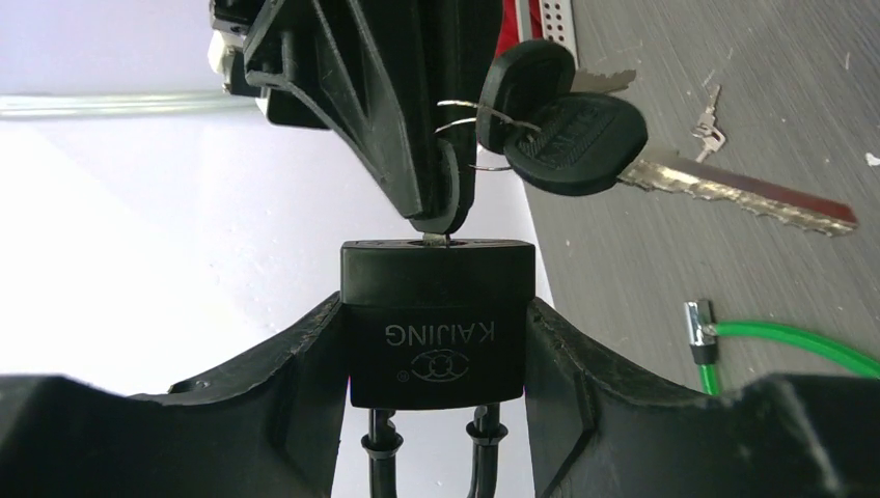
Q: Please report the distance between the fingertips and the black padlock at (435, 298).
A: roughly 2.7 cm
